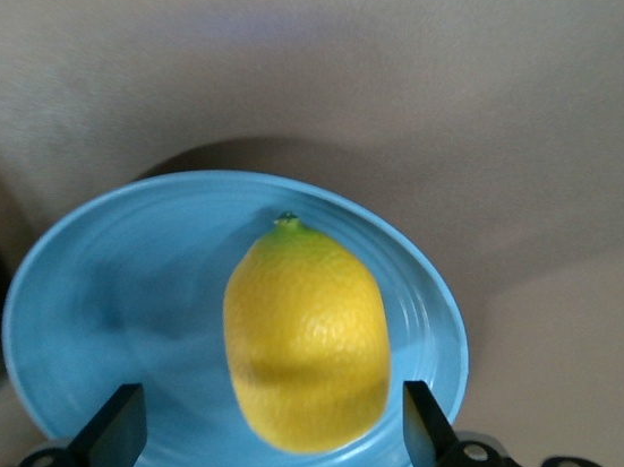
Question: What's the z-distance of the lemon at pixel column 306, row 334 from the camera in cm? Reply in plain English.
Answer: Seen from the camera, the lemon at pixel column 306, row 334 lies at a depth of 14.2 cm.

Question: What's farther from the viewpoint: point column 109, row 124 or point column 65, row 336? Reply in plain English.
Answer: Out of point column 109, row 124 and point column 65, row 336, the one further from the camera is point column 65, row 336.

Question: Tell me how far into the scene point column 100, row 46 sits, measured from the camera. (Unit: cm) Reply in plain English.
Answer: The camera sees point column 100, row 46 at a depth of 15.7 cm.

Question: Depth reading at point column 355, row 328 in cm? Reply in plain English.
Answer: Point column 355, row 328 appears at a camera distance of 14.8 cm.

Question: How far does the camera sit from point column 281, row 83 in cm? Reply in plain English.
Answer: Point column 281, row 83 appears at a camera distance of 16.2 cm.

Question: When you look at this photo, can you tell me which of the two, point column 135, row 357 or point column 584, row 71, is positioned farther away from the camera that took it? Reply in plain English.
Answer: For point column 135, row 357 versus point column 584, row 71, the deeper object is point column 135, row 357.

